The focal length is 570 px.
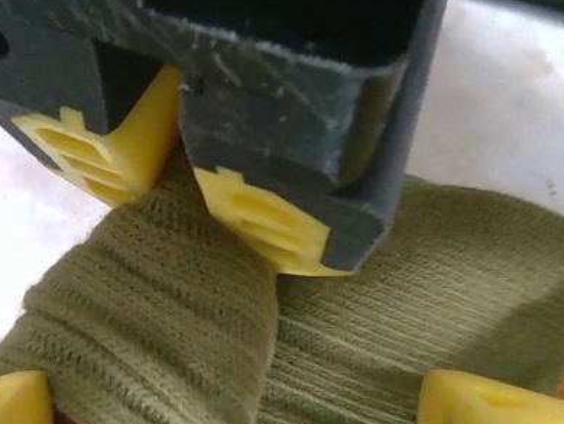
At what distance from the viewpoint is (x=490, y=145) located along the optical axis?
0.525 feet

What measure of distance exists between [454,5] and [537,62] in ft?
0.104

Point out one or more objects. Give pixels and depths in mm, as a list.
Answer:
- olive-green sock (378, 308): 129 mm

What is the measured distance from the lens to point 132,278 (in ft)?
0.320

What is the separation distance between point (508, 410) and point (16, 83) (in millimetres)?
79

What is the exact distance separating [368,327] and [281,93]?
0.283 ft

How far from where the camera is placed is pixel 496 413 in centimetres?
8.0

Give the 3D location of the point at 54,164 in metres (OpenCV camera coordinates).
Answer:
(-0.040, -0.008, 0.097)

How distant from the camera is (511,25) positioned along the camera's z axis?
0.590ft

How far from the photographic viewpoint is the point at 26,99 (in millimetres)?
71

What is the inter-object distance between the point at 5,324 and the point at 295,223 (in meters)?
0.093

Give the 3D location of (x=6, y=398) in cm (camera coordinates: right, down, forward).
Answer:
(-3.7, 2.5, 7.5)

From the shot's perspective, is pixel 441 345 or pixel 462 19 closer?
pixel 441 345

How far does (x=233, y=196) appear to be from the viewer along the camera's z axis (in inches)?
3.06

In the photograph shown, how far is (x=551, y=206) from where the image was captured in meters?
0.152

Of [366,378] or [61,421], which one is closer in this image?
[61,421]

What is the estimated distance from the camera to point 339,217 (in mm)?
72
